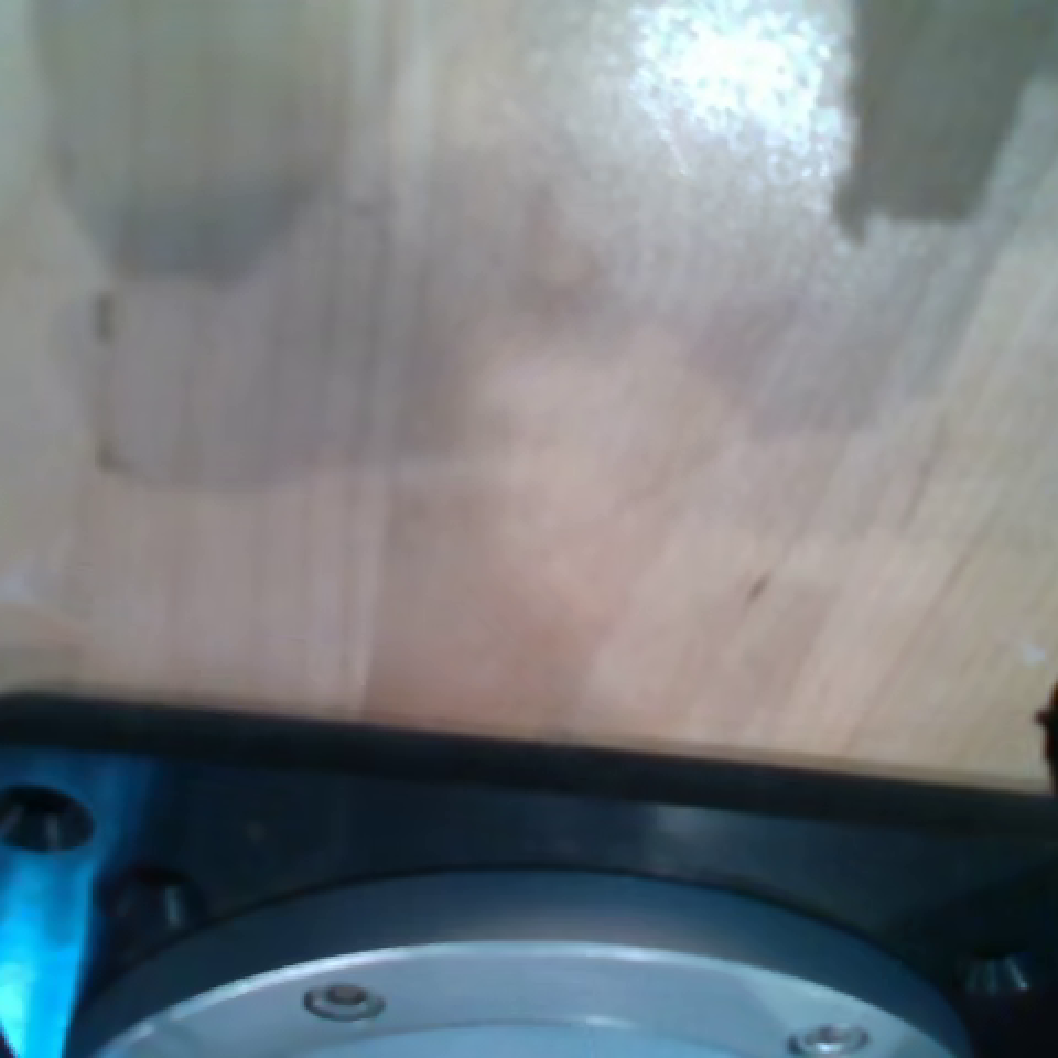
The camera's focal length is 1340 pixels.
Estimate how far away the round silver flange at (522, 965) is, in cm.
14.8
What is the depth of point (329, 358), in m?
0.107
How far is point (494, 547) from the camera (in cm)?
12.1
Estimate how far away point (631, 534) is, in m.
0.120
